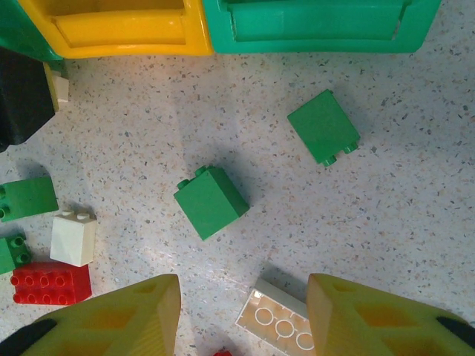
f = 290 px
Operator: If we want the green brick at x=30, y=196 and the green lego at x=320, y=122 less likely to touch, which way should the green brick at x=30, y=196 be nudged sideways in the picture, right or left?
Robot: Left
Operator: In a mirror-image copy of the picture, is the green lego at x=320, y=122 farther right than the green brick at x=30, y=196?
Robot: No
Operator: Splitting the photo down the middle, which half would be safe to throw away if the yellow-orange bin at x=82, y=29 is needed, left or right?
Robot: Right
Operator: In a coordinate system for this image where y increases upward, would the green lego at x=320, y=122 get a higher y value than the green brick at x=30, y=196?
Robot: Yes
